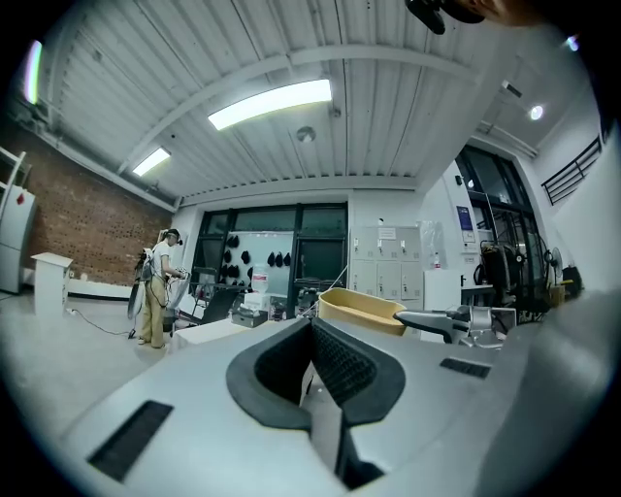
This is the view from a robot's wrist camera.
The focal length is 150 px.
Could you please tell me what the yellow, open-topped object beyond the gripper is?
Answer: A yellow bin or tub
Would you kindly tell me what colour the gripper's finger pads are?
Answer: The gripper's finger pads are black.
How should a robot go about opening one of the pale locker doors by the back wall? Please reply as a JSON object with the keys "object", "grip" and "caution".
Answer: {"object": "locker door", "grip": "take hold of the door's handle or edge lightly and swing it open slowly", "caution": "do not force it if it is locked, and keep clear of the door's swing"}
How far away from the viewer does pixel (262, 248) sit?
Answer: 3.72 m
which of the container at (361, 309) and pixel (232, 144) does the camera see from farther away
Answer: Pixel (232, 144)
